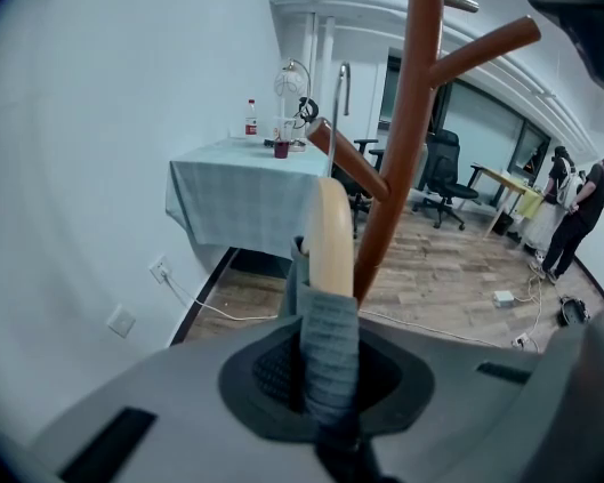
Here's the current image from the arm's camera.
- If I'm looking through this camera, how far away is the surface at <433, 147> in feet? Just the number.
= 4.6
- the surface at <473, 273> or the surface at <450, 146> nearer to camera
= surface at <473, 273>
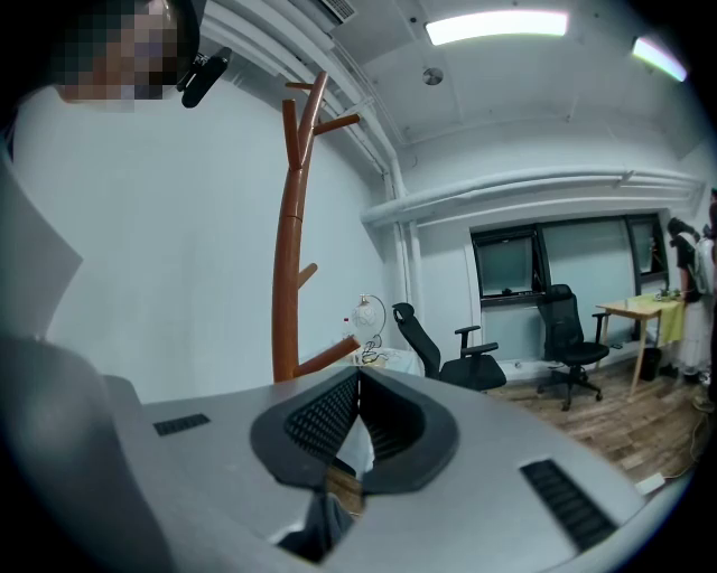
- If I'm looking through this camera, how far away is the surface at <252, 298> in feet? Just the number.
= 2.4
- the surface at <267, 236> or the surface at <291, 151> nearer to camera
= surface at <291, 151>
